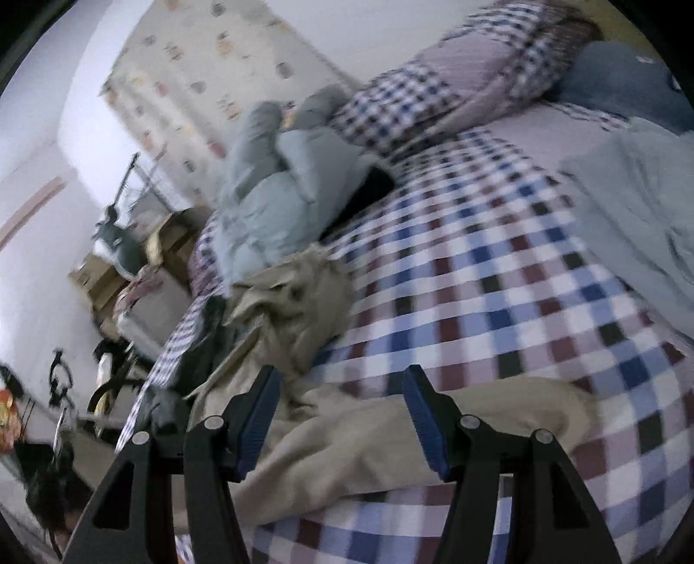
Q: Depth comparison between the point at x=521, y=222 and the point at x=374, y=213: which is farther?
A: point at x=374, y=213
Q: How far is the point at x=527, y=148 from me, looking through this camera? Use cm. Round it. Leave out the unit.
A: 34
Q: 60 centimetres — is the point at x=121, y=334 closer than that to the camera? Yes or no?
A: No
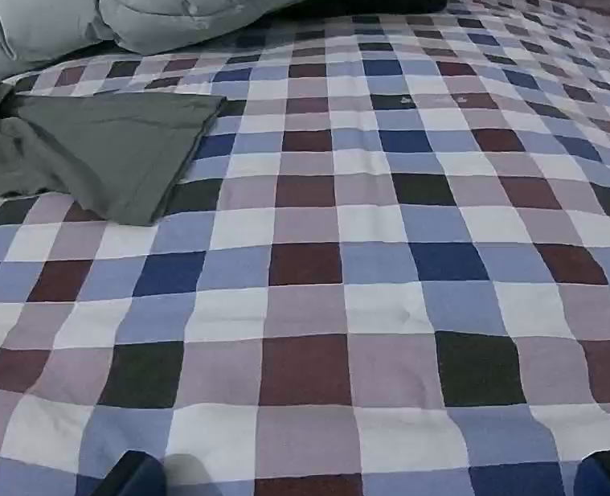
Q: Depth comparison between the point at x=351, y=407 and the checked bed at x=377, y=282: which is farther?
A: checked bed at x=377, y=282
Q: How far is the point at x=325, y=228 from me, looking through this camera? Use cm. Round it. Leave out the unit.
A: 19
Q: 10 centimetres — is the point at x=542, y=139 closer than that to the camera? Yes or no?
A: No
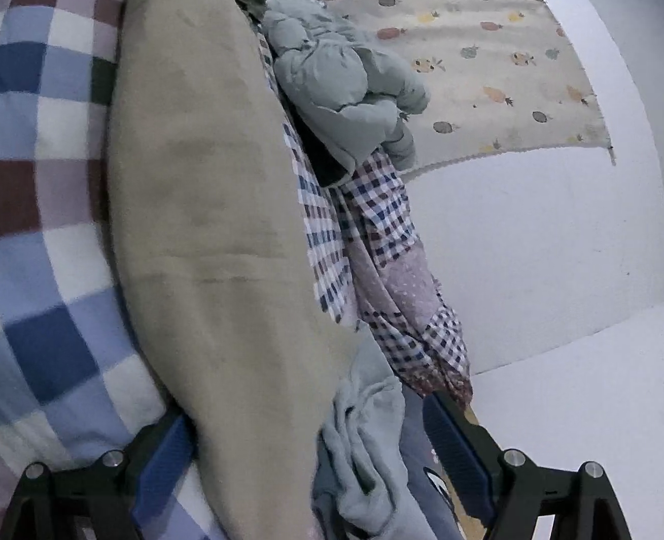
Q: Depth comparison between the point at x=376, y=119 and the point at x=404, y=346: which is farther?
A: point at x=404, y=346
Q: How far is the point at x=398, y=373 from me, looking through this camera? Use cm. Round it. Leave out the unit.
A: 101
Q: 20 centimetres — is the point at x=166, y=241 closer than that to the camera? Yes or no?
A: Yes
